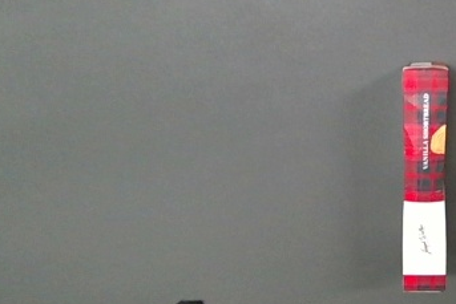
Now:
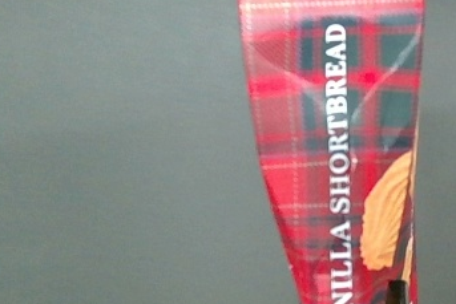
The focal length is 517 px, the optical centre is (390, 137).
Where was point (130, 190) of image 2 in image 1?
[383, 99]
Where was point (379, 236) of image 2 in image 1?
moved
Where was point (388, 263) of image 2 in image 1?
moved
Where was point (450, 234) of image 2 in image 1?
out of view
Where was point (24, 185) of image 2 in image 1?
[290, 106]
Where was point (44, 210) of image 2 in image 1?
[309, 127]
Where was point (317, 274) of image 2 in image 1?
moved
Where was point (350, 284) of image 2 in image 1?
moved
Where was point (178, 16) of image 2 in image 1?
out of view
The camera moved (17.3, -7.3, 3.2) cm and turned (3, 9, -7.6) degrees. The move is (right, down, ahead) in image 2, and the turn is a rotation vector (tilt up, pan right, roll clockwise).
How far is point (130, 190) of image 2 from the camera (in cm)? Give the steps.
Match in image 1: (383, 99)
Lens distortion: small
Without the rotation = (383, 99) rotated by (-3, -9, 7.6) degrees = (305, 120)
Parallax in x = 305 - 130 = 175 px
Pixels from centre = 305 - 390 = -85 px
Depth = (focal length · move right - pixels from centre · move ahead) / parallax = (517 · 17.3 - (-85) · 3.2) / 175 = (8944.1 - (-272)) / 175 = 9216.1 / 175 = 52.7 cm
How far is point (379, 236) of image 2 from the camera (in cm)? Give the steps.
Match in image 1: it moved, so can't triangulate
Depth ≈ 10.5 cm
